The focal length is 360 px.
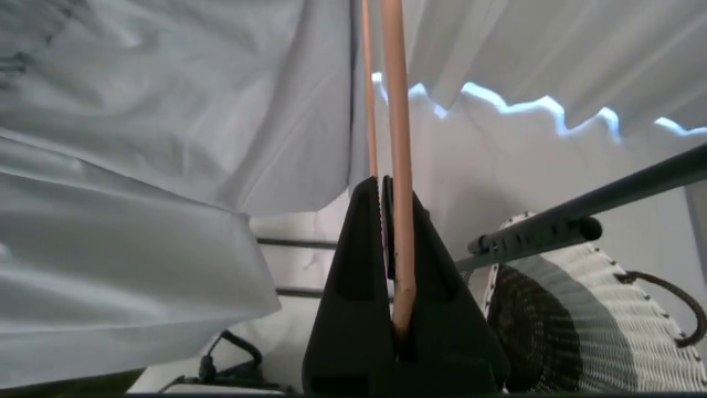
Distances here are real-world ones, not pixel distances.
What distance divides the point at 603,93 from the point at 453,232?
0.606m

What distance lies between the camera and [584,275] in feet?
2.412

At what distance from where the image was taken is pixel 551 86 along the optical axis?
1151mm

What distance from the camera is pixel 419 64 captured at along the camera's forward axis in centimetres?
107.3

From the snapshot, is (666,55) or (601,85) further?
(601,85)

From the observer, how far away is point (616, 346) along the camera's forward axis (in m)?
0.761

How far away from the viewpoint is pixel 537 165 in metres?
1.200

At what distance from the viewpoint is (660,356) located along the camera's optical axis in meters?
0.660

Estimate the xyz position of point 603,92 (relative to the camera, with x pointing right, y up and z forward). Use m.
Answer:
(0.744, 0.310, 1.056)

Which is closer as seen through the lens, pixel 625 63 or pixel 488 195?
pixel 625 63

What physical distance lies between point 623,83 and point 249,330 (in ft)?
4.125

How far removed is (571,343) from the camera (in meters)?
0.888

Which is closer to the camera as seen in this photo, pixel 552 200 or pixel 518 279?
pixel 518 279

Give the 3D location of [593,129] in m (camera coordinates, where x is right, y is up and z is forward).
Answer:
(0.844, 0.234, 1.248)

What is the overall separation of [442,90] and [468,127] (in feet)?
0.550

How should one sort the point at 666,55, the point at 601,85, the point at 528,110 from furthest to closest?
the point at 528,110
the point at 601,85
the point at 666,55

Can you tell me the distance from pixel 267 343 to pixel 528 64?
1.104 metres

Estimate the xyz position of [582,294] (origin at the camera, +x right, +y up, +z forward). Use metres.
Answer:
(0.513, -0.219, 0.792)

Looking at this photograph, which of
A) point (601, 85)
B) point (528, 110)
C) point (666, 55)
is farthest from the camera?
point (528, 110)

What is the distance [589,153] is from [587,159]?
2.8 cm

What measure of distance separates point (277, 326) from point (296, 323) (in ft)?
0.177

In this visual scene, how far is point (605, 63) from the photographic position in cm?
98.5

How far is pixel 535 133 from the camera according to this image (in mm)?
1234
